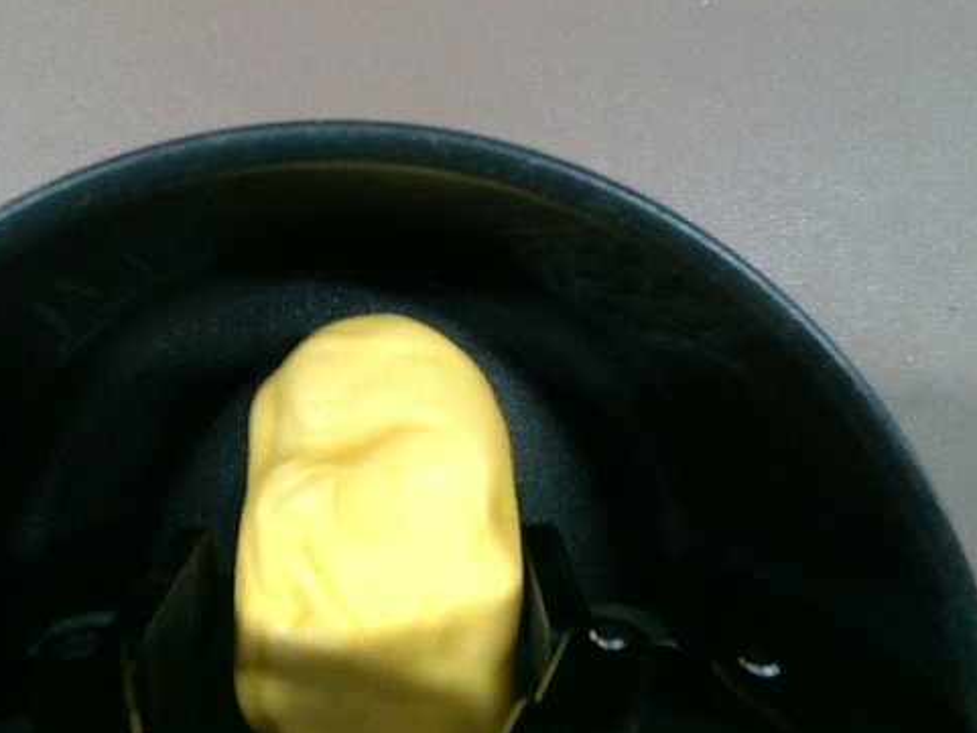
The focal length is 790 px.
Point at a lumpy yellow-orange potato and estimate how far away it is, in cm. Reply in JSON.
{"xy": [378, 545], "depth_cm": 12.7}
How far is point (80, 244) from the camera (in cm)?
11.0
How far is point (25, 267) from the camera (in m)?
0.11
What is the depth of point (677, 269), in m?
0.10
